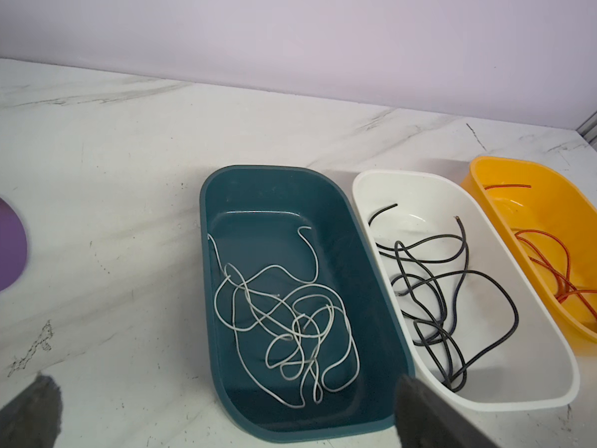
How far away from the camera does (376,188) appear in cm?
45.1

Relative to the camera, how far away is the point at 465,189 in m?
0.496

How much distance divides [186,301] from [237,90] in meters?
0.370

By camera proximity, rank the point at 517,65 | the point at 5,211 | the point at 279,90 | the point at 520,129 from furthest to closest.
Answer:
1. the point at 520,129
2. the point at 517,65
3. the point at 279,90
4. the point at 5,211

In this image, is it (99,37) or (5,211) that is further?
(99,37)

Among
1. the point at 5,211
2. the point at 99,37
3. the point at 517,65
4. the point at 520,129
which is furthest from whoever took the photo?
the point at 520,129

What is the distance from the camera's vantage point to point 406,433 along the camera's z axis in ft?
0.343

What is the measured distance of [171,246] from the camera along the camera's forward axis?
0.350 metres

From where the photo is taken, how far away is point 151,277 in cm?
32.3

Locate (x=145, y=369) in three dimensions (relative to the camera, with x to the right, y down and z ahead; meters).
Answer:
(-0.134, 0.118, 0.277)

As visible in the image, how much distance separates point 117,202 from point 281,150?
245 mm

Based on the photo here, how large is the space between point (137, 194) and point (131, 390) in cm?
20.4

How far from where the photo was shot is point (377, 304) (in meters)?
0.331

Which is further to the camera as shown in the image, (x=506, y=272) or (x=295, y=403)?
(x=506, y=272)

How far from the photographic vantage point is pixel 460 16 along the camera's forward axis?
59.4cm

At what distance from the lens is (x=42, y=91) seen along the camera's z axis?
0.415m

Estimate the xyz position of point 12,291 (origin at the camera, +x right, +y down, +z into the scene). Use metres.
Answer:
(-0.265, 0.060, 0.269)

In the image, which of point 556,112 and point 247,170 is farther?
point 556,112

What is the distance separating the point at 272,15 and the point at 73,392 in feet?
1.736

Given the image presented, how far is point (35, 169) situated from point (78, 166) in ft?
0.159

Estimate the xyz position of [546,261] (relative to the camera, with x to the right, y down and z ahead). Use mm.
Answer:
(319, 44, 527)

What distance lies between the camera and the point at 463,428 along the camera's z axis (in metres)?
0.086

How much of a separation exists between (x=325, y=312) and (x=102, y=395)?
220 mm
